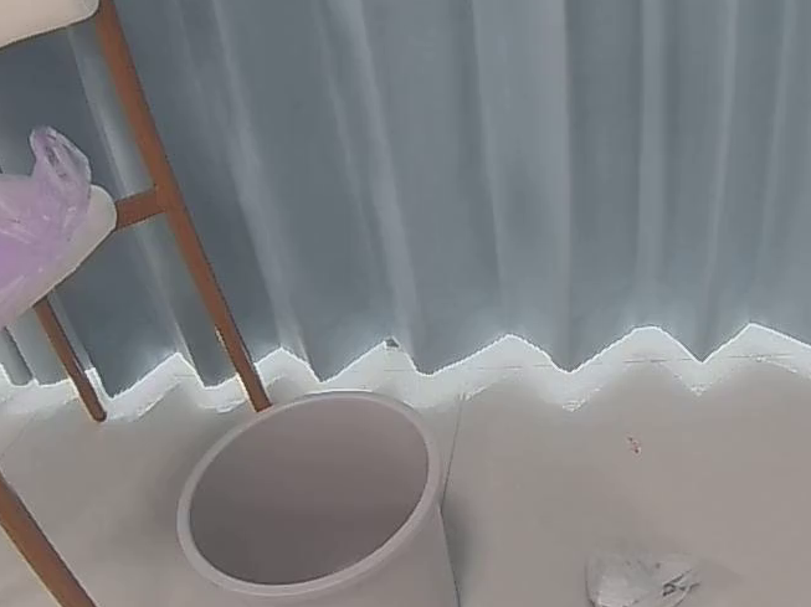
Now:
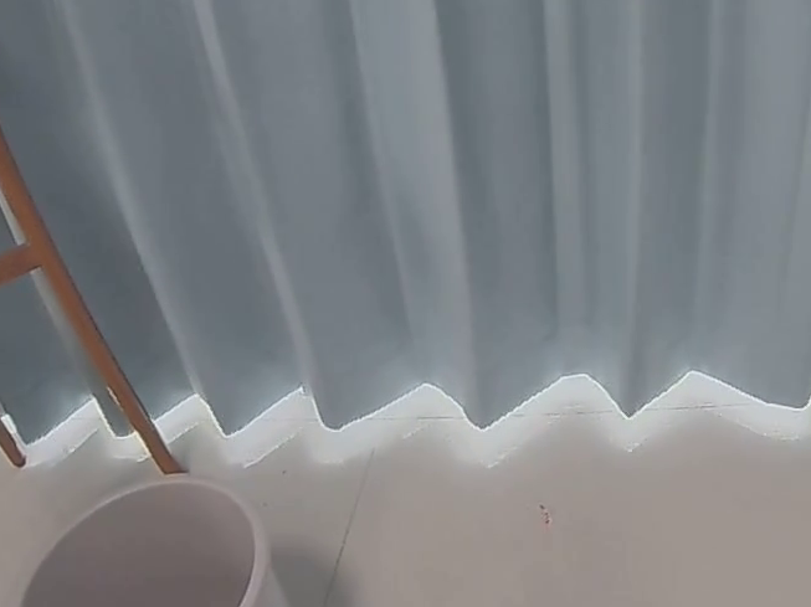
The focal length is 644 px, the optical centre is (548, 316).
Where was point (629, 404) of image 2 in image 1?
[700, 350]
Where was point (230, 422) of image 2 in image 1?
[323, 370]
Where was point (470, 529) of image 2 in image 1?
[566, 460]
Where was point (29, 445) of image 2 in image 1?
[111, 398]
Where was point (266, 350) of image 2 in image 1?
[359, 303]
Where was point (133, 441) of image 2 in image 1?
[229, 386]
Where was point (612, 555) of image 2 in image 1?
[698, 478]
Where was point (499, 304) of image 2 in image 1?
[591, 257]
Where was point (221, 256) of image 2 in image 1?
[328, 211]
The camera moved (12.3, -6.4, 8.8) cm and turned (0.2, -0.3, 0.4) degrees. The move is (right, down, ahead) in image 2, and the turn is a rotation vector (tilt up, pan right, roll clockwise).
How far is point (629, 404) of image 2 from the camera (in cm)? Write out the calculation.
Same point in image 1: (700, 350)
Lens distortion: small
Without the rotation = (700, 350) rotated by (-0.2, 0.3, -0.4) degrees = (704, 351)
Disparity in x = 704 - 629 = 75 px
Pixels from centre = 704 - 548 = 156 px
Depth = (focal length * move right - pixels from centre * move ahead) / disparity = (644 * 12.3 - 156 * 8.8) / 75 = (7921.2 - 1372.8) / 75 = 6548.4 / 75 = 87.3 cm
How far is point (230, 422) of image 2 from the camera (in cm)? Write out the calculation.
Same point in image 1: (323, 370)
Lens distortion: too large to triangulate
Depth by eye: about 88.9 cm
